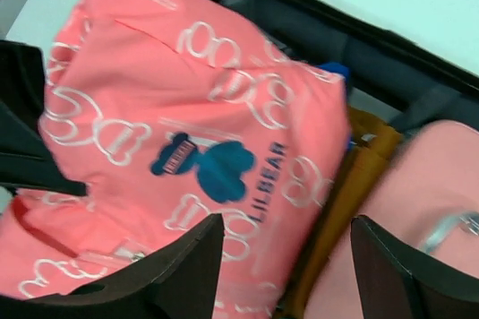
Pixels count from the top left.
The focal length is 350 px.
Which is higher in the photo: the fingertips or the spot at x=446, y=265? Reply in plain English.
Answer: In the photo, the fingertips appear higher than the spot at x=446, y=265.
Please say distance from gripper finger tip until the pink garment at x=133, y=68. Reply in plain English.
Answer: I estimate 147 mm.
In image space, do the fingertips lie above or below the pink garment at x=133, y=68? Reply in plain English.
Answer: The fingertips appear below the pink garment at x=133, y=68 in the picture.
